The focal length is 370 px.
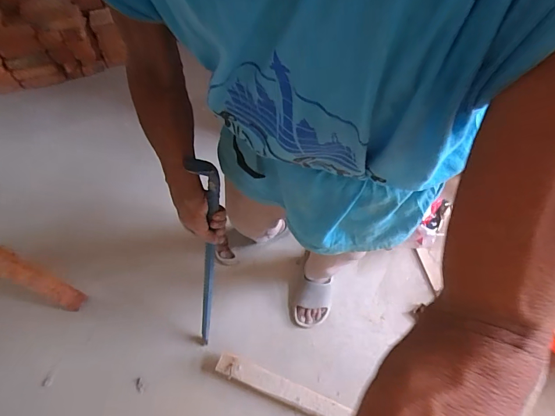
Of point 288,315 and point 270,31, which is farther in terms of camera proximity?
point 288,315

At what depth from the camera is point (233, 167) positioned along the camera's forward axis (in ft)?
1.87

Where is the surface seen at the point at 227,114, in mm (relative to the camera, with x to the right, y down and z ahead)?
(-53, -99, 397)

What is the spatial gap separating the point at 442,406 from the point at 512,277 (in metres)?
0.07

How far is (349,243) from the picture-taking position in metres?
0.57

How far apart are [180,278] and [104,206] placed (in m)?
0.49

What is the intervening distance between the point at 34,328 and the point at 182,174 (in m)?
0.90

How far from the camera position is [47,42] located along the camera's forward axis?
4.341 ft

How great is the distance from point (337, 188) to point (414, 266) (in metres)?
0.93

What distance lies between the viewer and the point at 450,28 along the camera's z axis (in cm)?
17.4

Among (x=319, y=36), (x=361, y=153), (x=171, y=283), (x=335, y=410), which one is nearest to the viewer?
(x=319, y=36)

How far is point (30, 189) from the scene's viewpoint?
5.167 ft

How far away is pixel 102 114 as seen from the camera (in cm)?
172.0

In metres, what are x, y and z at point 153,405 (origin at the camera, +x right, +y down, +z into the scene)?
(-0.378, 0.602, 1.141)

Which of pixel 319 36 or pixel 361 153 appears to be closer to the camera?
pixel 319 36

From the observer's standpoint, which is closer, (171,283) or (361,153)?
(361,153)

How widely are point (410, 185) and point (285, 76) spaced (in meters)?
0.17

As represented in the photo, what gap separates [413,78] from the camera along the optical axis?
20.4cm

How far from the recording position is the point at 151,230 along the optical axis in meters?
1.52

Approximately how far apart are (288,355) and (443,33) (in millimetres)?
1095

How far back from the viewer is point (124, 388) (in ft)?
3.76

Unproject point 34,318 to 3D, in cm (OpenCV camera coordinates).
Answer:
(-75.1, 34.0, 115.5)

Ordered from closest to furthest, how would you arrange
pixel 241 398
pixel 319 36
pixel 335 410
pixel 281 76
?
pixel 319 36
pixel 281 76
pixel 335 410
pixel 241 398
